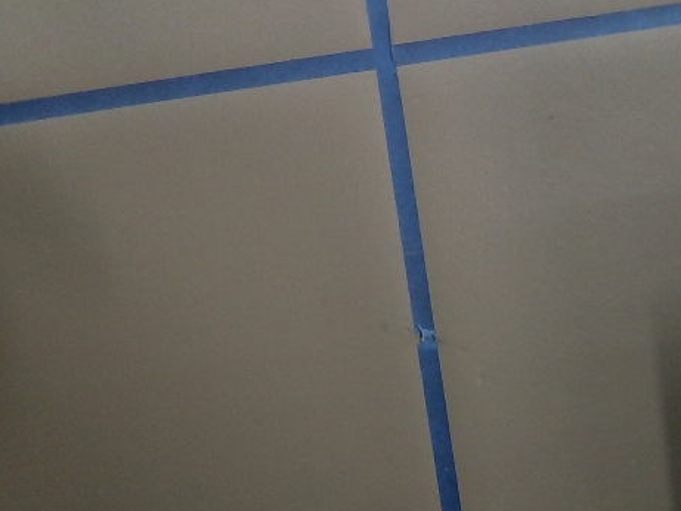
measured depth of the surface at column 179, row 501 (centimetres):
34.6
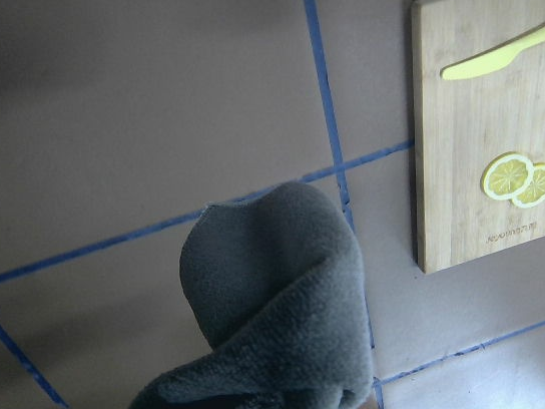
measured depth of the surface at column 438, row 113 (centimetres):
46.7
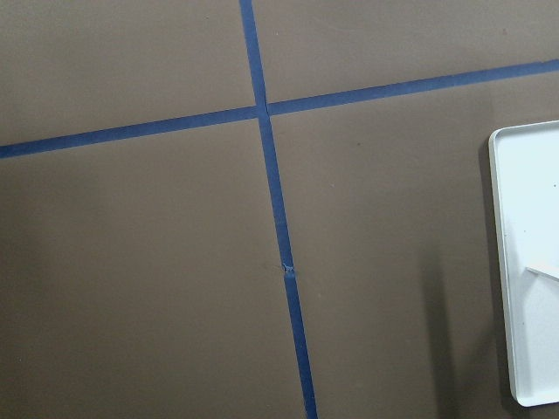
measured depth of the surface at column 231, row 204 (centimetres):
33.9
